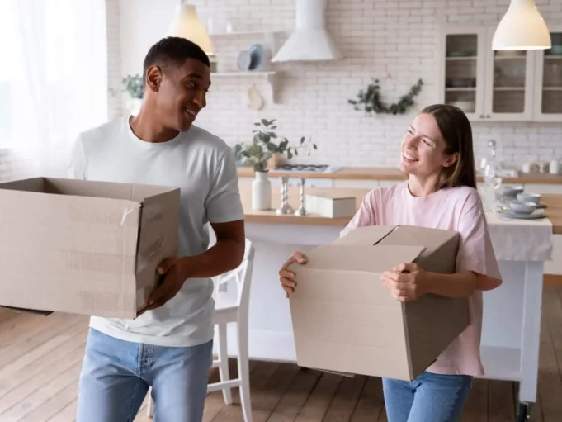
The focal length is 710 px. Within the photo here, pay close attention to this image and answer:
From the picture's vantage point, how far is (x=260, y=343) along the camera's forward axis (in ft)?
12.0

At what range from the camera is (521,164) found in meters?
6.13

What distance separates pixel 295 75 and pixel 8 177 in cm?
271

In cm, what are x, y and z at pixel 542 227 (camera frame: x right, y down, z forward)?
(116, 7, 316)

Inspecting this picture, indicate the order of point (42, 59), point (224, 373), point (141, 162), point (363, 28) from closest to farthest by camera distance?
point (141, 162) < point (224, 373) < point (42, 59) < point (363, 28)

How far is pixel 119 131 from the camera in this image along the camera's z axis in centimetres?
170

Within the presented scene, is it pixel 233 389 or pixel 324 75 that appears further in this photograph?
pixel 324 75

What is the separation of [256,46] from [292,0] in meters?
0.52

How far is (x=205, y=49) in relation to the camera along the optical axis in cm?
376

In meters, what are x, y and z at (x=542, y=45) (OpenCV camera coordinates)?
(1.32, -0.83, 3.60)

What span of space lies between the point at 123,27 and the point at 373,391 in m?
4.61

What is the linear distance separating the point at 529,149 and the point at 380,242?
4.90 m

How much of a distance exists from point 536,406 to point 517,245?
82 centimetres

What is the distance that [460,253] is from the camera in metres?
1.69

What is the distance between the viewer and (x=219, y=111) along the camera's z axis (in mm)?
6722

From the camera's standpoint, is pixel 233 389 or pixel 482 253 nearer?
pixel 482 253

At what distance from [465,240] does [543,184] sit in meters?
4.21

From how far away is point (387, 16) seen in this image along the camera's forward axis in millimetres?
6222

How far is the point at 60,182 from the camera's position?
1660mm

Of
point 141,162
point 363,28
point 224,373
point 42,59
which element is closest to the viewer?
point 141,162

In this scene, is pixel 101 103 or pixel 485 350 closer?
pixel 485 350

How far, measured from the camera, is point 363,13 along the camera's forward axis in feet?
20.6

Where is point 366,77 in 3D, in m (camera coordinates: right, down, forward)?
(0.76, -1.19, 6.38)
